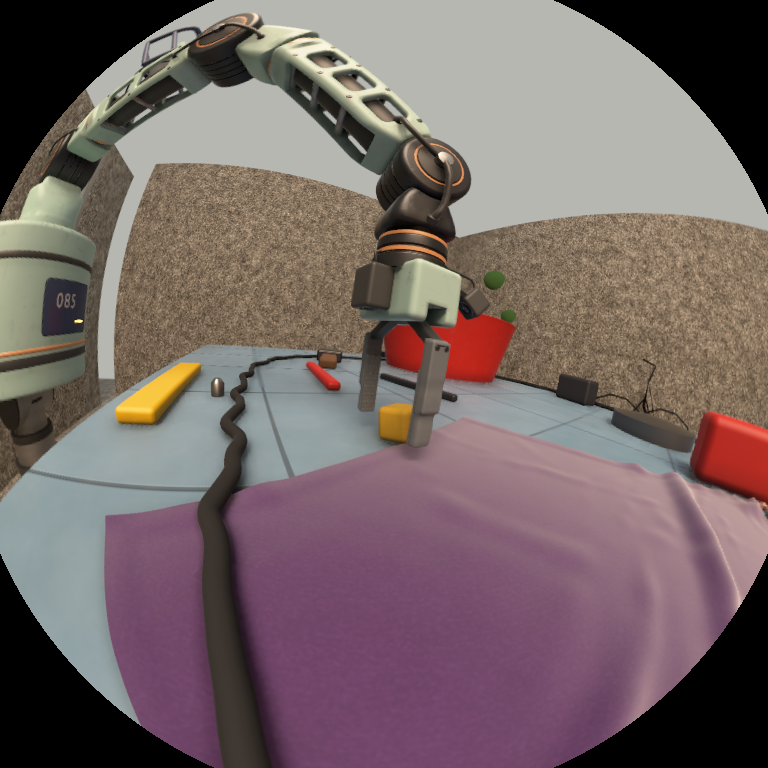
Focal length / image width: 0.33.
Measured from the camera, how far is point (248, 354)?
0.766 metres

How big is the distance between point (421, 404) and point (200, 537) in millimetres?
160

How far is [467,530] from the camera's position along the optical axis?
11.9cm

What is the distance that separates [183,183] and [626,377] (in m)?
4.078

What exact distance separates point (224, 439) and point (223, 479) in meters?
0.090

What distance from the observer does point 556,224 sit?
5.669 ft

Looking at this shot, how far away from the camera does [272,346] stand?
2.090 m

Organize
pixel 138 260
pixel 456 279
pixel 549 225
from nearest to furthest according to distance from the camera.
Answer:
pixel 456 279 < pixel 138 260 < pixel 549 225

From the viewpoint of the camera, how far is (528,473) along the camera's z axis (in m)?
0.192

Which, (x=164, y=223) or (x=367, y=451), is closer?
(x=367, y=451)

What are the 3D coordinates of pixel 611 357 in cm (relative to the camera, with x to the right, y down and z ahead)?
(183.0, -21.3, 144.7)

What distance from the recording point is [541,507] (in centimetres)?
14.0

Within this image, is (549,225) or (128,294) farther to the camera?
(549,225)

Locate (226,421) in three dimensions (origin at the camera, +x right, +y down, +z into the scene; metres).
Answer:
(-0.141, 0.034, 0.194)

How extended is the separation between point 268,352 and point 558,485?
3.150 ft

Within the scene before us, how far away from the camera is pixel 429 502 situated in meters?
0.145

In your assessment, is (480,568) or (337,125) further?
(337,125)

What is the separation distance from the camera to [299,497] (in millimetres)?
132

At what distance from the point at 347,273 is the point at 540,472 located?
244.1 centimetres

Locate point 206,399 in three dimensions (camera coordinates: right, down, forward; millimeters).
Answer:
(-230, 20, 272)

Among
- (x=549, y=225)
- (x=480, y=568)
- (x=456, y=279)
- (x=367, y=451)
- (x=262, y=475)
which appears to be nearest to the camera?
(x=480, y=568)

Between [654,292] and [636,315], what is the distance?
0.269 metres

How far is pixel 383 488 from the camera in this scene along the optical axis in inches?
6.16
